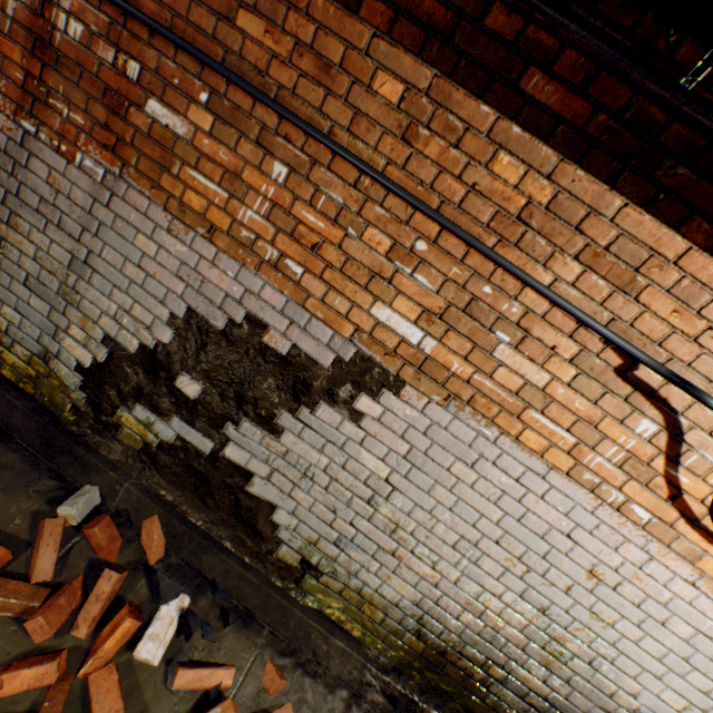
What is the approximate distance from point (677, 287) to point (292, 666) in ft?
9.39

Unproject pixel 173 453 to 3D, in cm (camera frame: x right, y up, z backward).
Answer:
(-117, -62, -227)

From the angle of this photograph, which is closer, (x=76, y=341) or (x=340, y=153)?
(x=340, y=153)

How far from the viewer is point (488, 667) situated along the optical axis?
2.17 metres

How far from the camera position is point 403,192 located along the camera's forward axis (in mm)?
1644

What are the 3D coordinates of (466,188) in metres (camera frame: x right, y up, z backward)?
(0.49, 0.76, -1.61)

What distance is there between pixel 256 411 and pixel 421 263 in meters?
1.25

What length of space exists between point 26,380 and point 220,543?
1681 mm

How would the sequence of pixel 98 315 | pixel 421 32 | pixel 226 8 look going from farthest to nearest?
pixel 98 315, pixel 226 8, pixel 421 32

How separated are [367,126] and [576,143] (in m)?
0.88

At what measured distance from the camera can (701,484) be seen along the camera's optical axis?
1735 mm

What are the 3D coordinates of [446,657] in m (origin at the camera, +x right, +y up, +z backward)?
(0.56, -1.87, -2.21)

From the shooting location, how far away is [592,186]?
146 cm

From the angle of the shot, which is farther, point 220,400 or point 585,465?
point 220,400

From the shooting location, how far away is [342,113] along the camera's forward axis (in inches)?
64.7

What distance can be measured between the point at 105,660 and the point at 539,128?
10.6ft

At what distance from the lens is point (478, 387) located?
184 cm

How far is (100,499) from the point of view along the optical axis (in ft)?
7.55

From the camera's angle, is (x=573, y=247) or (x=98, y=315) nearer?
(x=573, y=247)

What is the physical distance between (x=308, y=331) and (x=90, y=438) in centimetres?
168

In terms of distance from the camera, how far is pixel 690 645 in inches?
75.8

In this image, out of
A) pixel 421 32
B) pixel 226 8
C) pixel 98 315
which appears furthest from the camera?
pixel 98 315

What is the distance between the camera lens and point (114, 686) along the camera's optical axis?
1.77 m
